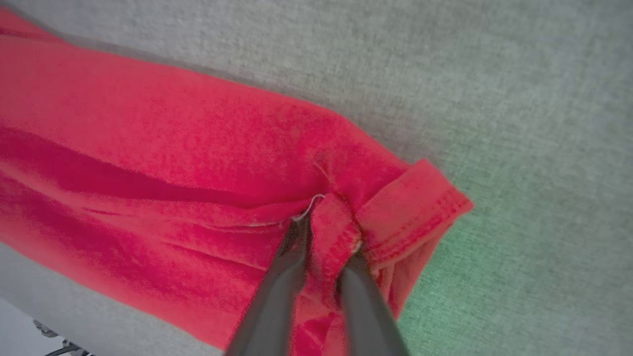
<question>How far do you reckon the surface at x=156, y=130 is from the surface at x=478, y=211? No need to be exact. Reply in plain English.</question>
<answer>It's about 125 mm.</answer>
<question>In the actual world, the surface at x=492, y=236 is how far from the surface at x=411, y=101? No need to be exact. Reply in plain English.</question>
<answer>The distance is about 57 mm.</answer>
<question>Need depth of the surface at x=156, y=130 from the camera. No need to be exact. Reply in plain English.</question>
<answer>I'd estimate 96 mm.</answer>
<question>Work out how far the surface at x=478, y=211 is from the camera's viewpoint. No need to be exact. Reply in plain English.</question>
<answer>Estimated at 86 mm.</answer>
